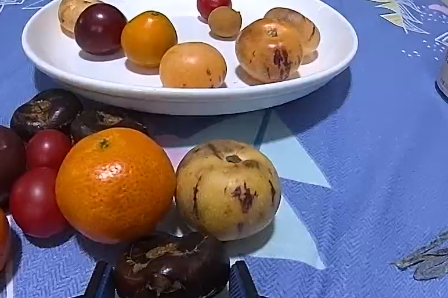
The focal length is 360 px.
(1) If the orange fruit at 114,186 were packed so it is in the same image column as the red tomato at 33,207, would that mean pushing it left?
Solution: Yes.
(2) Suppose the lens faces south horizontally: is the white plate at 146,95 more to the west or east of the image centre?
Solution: East.
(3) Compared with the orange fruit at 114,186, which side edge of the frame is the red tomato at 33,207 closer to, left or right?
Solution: Left.
